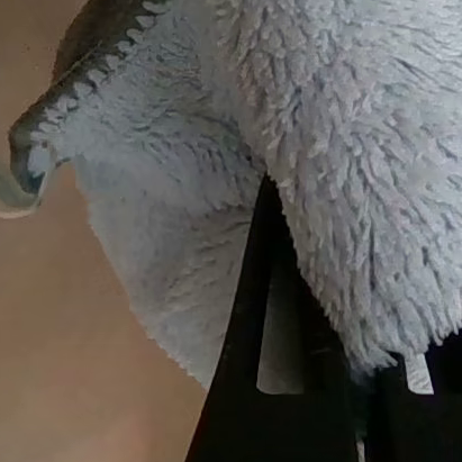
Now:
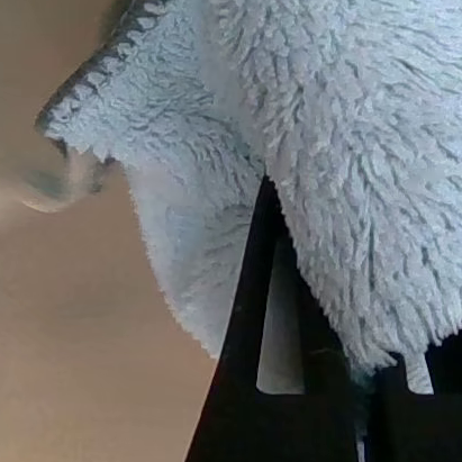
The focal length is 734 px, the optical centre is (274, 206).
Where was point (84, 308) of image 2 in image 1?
out of view
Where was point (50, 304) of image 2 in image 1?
out of view
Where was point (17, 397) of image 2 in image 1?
out of view
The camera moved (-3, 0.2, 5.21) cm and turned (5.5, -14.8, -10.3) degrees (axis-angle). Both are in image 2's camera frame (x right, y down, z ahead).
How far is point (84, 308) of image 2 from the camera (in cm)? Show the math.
In image 1: out of view, so can't triangulate
Depth ≈ 27.5 cm
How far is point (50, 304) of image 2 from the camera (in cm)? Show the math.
In image 1: out of view, so can't triangulate
Depth ≈ 27.0 cm
